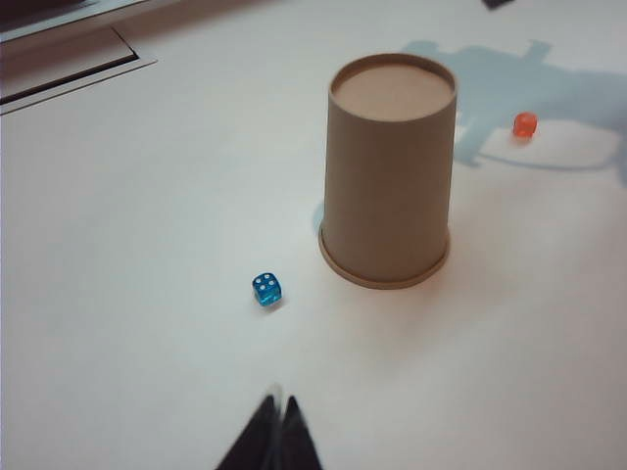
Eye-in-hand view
1. Quick one: in the hand's frame, is the tan paper cup at (390,129) up or down from the tool line, and how far? Report lengths in cm. Answer in a sentence.
Seen from the wrist camera, the tan paper cup at (390,129) sits off the gripper axis vertically, at 3.2 centimeters up.
2. how far till the fingertips are even with the tan paper cup at (390,129)
Report lengths in cm. Answer in a sentence.
The axial distance from the jaws to the tan paper cup at (390,129) is 10.5 centimeters.
3. Side of the tan paper cup at (390,129) with respect to the end effector: left or right? Answer in a sentence.
To bring the tool in line with the tan paper cup at (390,129), nudge it right.
4. I need to know whether the blue die at (266,286) is less than 6.3 centimeters from the hand's fingertips. True or false?
False
